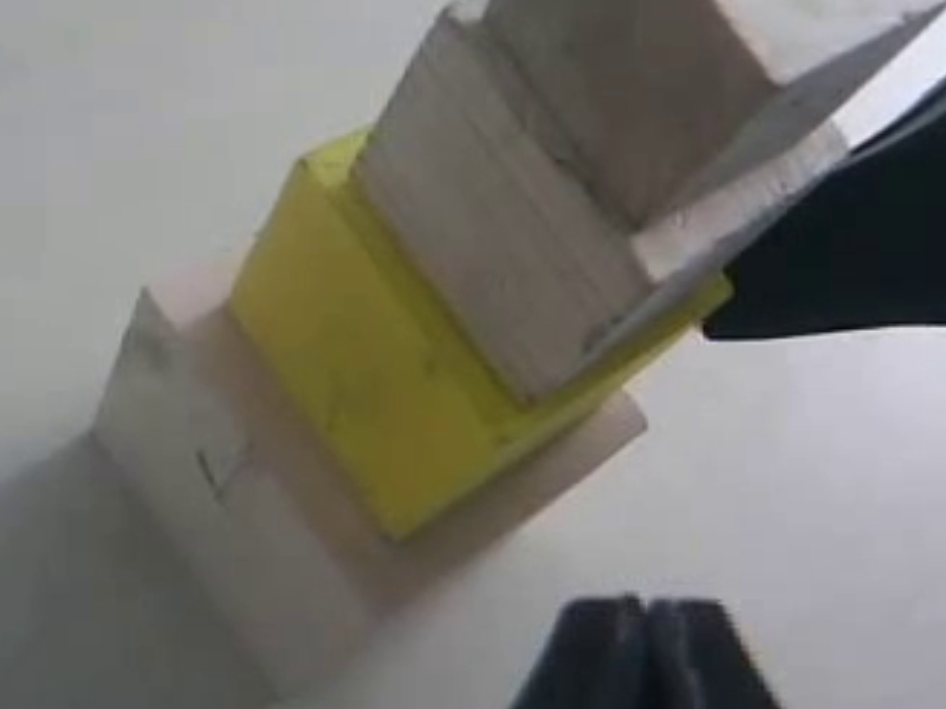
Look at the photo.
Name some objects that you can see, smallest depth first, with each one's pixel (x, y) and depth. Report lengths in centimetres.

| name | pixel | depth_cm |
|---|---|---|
| wooden block | [467, 166] | 21.0 |
| yellow block | [383, 371] | 24.7 |
| wooden block | [192, 415] | 28.9 |

